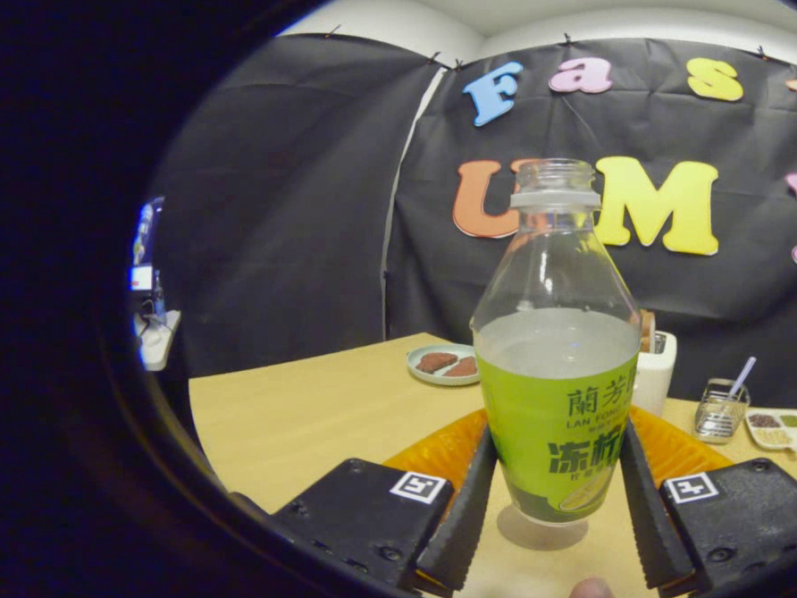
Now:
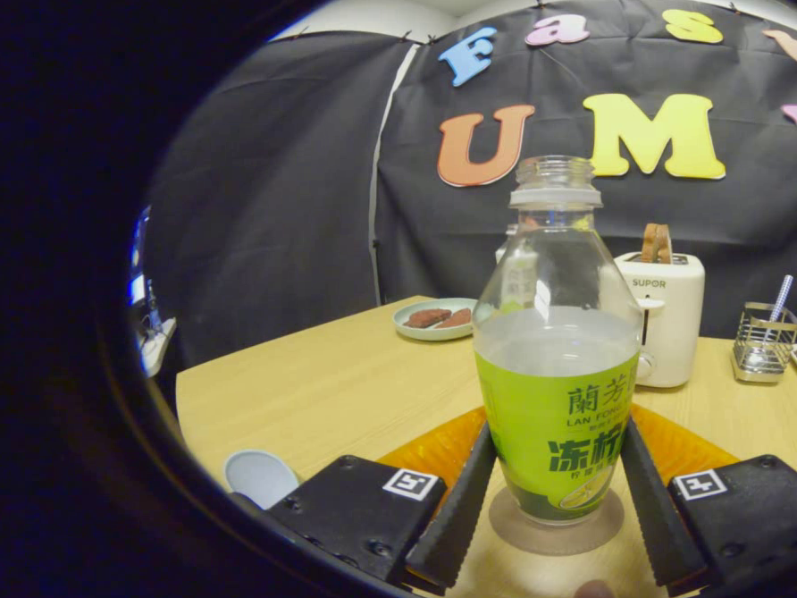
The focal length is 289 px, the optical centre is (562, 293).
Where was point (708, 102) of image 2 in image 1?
[714, 172]
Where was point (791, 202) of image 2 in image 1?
[775, 279]
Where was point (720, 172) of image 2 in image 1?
[713, 248]
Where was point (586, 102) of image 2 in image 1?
[599, 164]
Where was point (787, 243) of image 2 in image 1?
[765, 317]
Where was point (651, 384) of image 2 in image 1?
hidden
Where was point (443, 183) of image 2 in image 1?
[457, 230]
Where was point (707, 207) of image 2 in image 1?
[695, 283]
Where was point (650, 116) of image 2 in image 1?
[657, 185]
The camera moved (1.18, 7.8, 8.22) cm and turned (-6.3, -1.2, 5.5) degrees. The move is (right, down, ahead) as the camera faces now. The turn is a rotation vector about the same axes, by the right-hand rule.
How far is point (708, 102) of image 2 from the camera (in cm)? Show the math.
Match in image 1: (714, 172)
Lens distortion: too large to triangulate
Depth by eye ≈ 46.6 cm
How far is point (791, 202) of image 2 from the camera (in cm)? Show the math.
Match in image 1: (775, 279)
Lens distortion: too large to triangulate
Depth by eye ≈ 43.6 cm
